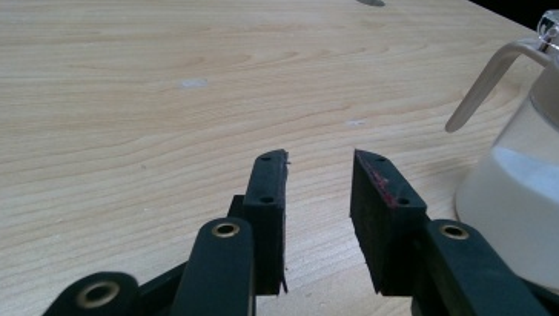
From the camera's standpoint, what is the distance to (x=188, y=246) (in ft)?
0.507

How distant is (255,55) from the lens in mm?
306

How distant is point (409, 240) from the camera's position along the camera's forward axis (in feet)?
0.242

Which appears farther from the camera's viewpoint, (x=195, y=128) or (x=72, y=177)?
(x=195, y=128)

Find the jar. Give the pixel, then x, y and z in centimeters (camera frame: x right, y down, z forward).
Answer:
[550, 166], at (12.0, 0.4, 14.3)

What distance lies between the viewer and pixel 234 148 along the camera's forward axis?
0.685ft

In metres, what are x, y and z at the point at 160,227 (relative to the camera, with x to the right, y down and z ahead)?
(-0.056, 0.033, 0.159)

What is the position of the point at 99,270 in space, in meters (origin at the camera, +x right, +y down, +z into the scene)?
(-0.075, 0.047, 0.140)

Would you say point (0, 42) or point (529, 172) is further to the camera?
point (0, 42)

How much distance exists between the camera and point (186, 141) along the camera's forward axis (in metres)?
0.206

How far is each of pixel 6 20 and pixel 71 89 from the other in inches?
4.87

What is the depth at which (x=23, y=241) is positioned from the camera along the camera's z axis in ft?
0.473

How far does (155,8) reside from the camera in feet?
1.149

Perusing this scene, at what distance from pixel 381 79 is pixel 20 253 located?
11.39 inches

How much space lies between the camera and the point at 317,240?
6.57 inches

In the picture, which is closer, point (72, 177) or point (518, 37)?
point (72, 177)

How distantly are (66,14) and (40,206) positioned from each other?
230mm

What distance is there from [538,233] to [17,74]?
1.068 ft
